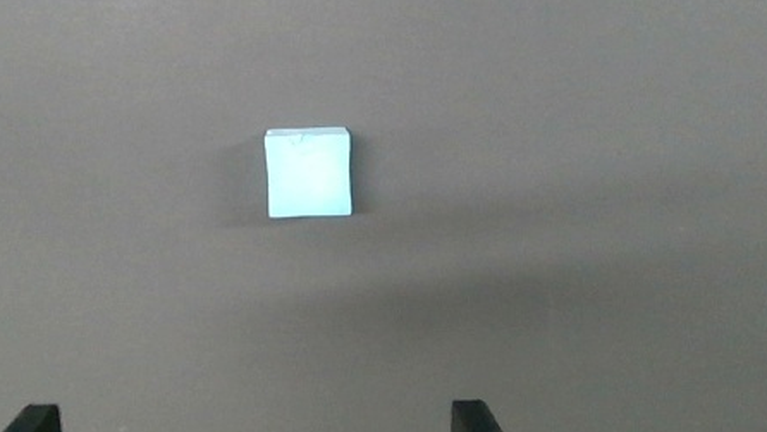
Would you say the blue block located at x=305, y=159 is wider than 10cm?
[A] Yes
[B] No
[B] No
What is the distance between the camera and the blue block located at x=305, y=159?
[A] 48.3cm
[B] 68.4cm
[A] 48.3cm
